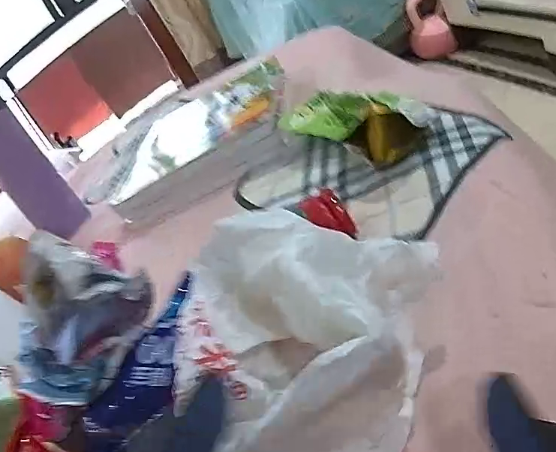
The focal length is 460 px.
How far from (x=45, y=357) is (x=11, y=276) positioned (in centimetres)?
26.9

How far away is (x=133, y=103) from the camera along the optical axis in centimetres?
367.2

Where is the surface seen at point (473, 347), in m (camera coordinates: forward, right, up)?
(0.147, 0.067, -0.042)

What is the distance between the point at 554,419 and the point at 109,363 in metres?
0.166

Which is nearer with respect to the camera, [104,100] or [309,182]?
[309,182]

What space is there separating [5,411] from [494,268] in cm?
23.0

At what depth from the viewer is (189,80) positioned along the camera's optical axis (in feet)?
7.896

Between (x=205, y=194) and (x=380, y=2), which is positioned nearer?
(x=205, y=194)

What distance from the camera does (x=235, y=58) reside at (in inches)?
90.97

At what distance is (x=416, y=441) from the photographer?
134mm

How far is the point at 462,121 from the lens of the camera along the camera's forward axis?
25.3cm

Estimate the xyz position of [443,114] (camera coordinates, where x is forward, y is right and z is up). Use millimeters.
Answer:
(264, 99, 70)

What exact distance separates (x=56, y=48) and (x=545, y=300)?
4032 mm

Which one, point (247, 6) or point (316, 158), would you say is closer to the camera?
point (316, 158)

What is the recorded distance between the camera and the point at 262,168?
0.340m

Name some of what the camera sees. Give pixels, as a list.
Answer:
- crumpled white plastic bag [321, 341]

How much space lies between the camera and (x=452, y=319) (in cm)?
16.1

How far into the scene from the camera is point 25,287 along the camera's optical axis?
0.167 m
